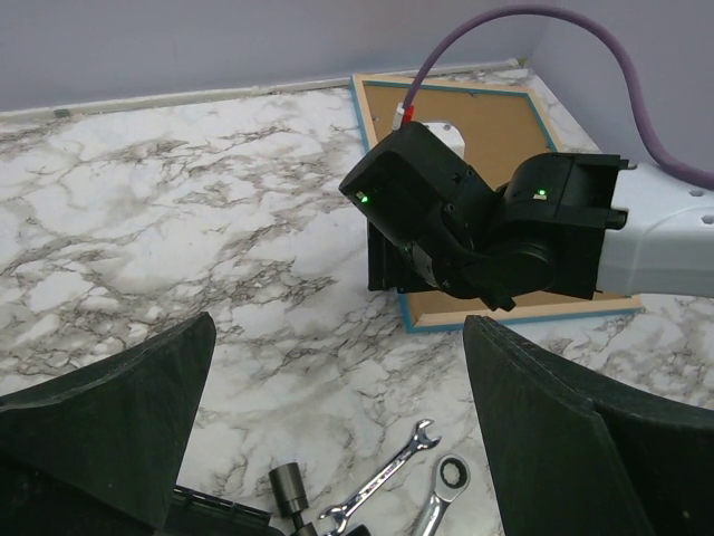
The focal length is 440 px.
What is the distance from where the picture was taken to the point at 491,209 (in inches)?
11.59

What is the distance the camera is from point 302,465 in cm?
41.4

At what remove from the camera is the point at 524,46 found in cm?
84.6

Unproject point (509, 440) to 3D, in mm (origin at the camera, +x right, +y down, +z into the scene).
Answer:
(37, 41, 108)

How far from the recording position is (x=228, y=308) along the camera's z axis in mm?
476

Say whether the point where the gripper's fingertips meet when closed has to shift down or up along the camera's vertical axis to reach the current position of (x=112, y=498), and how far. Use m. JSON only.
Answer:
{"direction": "down", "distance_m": 0.026}

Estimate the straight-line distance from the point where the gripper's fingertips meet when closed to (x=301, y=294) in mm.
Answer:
359

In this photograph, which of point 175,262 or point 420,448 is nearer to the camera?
point 420,448

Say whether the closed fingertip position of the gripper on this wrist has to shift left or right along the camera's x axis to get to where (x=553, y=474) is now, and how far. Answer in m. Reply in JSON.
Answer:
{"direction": "right", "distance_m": 0.044}

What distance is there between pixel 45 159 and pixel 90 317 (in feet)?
0.74

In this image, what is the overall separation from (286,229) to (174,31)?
29.2cm

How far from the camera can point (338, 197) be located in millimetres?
586

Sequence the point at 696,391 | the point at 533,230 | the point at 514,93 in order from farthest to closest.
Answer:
the point at 514,93
the point at 696,391
the point at 533,230

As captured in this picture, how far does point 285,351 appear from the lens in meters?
0.47

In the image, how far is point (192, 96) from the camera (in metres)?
0.62

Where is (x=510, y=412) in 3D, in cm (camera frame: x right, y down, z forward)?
(3.7, 3.4, 10.6)

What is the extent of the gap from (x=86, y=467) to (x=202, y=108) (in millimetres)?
624

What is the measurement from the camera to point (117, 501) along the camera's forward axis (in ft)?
0.29

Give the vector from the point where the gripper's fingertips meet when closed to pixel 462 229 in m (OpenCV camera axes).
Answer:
(0.070, -0.046, 0.124)

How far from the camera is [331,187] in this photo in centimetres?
59.3

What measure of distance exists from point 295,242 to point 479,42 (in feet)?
1.79

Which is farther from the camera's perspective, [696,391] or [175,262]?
[696,391]

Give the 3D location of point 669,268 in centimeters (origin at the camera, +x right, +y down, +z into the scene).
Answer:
(16.2, -0.2, 22.6)

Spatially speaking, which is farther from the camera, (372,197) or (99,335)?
(99,335)

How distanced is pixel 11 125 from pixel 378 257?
493 mm

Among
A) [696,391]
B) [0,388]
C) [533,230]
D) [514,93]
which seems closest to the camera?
[533,230]

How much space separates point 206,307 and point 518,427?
0.42 meters
